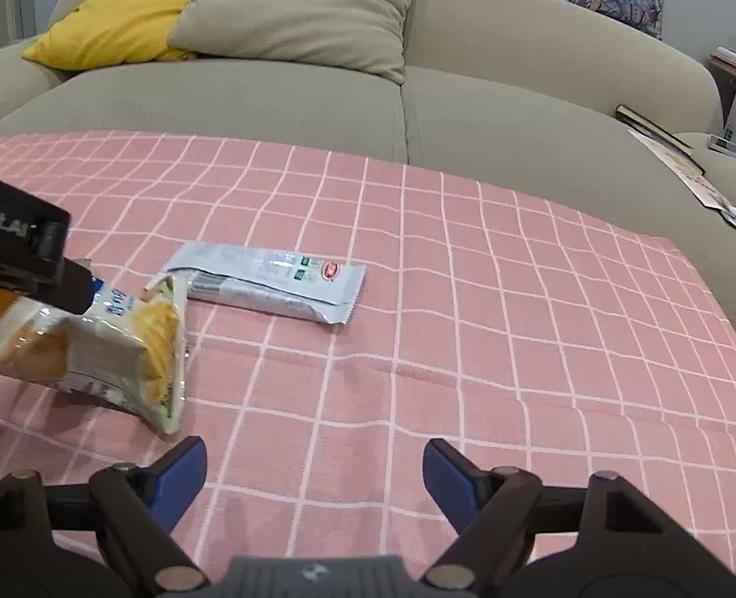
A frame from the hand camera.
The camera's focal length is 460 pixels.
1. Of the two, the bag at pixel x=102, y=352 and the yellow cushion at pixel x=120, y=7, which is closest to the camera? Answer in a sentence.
Between the bag at pixel x=102, y=352 and the yellow cushion at pixel x=120, y=7, the one that comes first in depth is the bag.
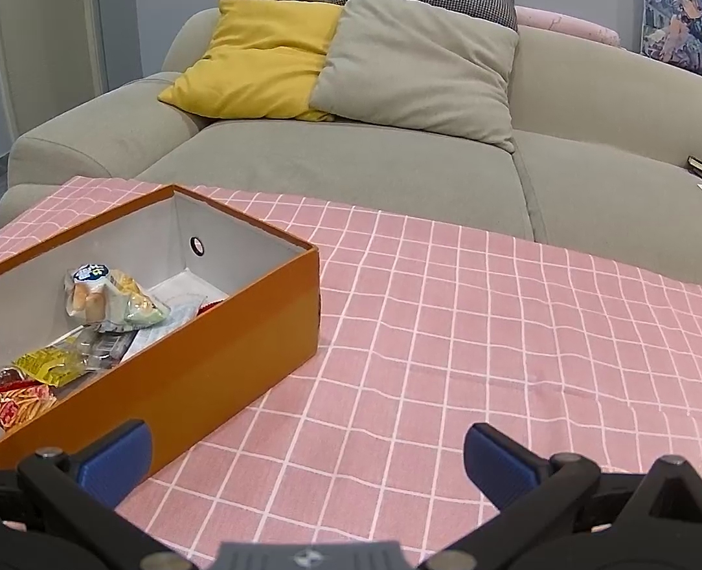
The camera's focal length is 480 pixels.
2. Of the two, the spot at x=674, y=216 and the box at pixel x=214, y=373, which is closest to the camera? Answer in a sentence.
Between the spot at x=674, y=216 and the box at pixel x=214, y=373, the one that comes first in depth is the box at pixel x=214, y=373.
